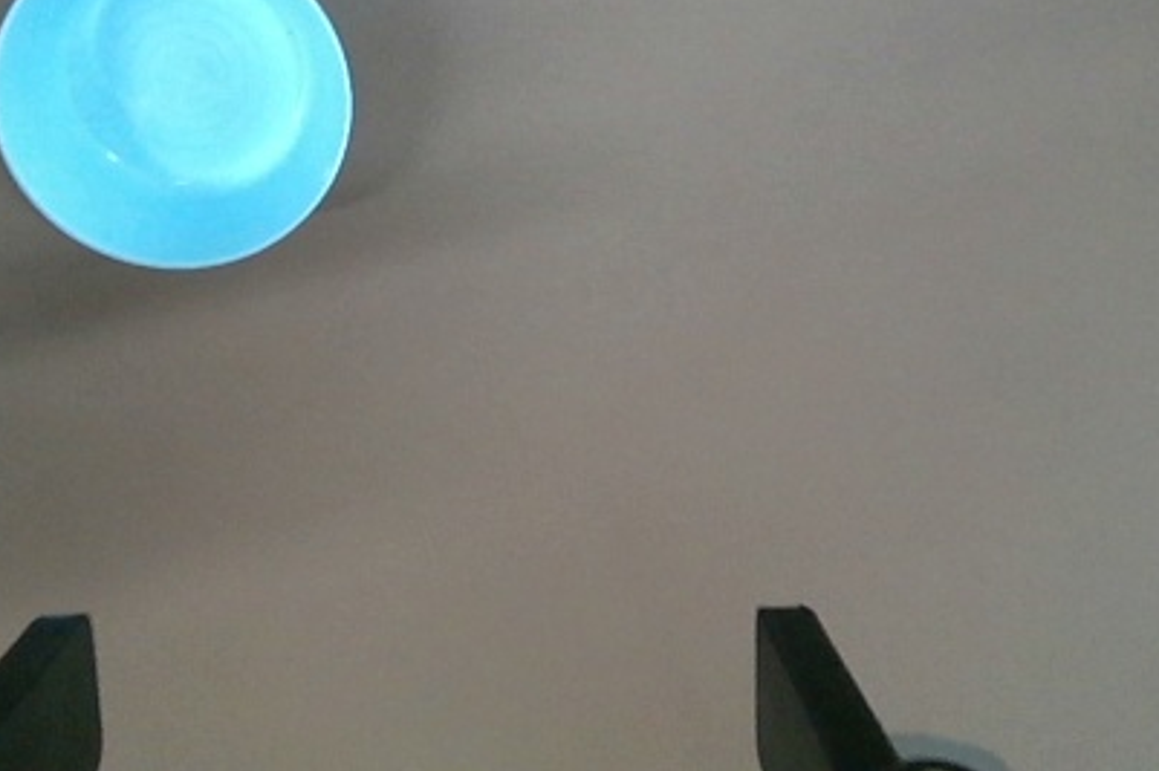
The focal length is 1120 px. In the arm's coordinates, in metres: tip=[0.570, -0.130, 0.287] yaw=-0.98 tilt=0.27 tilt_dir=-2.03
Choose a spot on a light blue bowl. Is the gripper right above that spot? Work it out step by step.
Light blue bowl: at (169, 90)
Where the gripper would land: (363, 121)
Gap right in the image ≈ -0.073 m
Gap up in the image ≈ 0.017 m
Image right, in the arm's axes = (cos(yaw), sin(yaw)) = (cos(-0.98), sin(-0.98)) = (0.557, -0.830)
Image up, in the arm's axes = (-sin(yaw), cos(yaw)) = (0.830, 0.557)
Move = gap right × image right + gap up × image up = -0.073 × (0.557, -0.830) + 0.017 × (0.830, 0.557) = (-0.027, 0.070) m
Target = tip + move = (0.570, -0.130) + (-0.027, 0.070) = (0.543, -0.060) m
Length of the move = √((-0.027)² + 0.070²) = 0.075 m
Lined up (within 0.02 m)? 0.075 ≥ 0.02, so no
